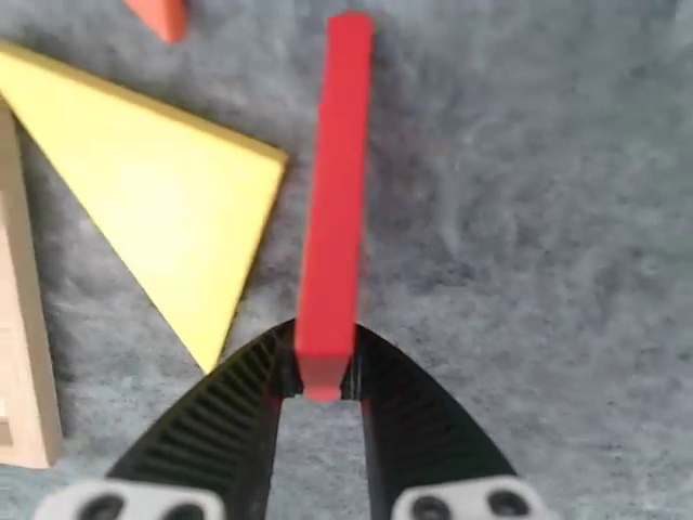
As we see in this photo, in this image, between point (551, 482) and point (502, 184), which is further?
point (551, 482)

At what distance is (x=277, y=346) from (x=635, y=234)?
94 millimetres

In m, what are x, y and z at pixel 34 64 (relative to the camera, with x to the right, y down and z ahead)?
(-0.066, -0.041, 0.106)

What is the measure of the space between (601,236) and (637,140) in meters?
0.025

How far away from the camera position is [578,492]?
172mm

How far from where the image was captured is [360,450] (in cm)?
16.5

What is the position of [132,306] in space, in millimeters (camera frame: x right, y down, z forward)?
(-60, 15, 143)

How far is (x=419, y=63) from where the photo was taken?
0.109 m

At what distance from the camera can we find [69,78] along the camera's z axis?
0.107 m

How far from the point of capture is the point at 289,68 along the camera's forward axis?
0.110 metres

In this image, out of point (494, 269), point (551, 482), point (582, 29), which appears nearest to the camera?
point (582, 29)

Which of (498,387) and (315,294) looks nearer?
(315,294)

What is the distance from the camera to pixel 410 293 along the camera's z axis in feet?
0.447

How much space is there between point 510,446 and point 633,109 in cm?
10.9

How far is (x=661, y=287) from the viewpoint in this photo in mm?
133

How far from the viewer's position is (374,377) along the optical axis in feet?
0.349

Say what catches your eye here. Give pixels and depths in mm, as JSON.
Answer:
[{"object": "yellow triangle", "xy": [162, 206], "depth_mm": 120}]

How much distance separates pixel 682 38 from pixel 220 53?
0.328ft
